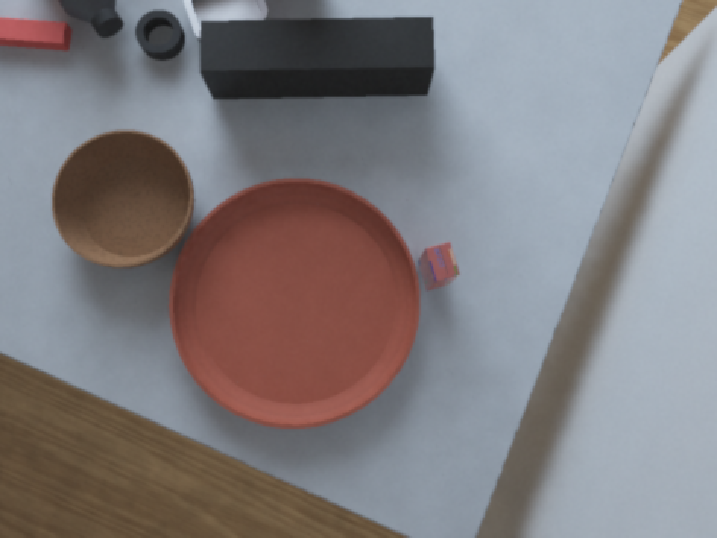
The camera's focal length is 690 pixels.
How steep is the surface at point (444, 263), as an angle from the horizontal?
0°
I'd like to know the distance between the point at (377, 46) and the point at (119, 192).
308 mm
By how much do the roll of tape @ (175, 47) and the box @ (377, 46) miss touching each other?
34 mm
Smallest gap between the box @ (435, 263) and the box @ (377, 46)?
175 mm
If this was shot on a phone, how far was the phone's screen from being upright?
81°
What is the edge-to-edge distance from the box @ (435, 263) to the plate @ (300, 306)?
7 mm
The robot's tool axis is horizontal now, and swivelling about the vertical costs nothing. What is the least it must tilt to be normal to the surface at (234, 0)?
90°
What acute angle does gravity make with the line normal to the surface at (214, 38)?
0°
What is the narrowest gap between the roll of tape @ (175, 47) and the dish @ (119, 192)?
95 mm
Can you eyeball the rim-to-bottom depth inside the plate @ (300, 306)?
19 mm
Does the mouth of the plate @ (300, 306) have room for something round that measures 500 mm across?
no
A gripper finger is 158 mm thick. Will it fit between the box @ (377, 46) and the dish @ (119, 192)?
no
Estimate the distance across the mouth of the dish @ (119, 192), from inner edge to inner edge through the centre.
136 mm
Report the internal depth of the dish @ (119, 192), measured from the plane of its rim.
37 mm
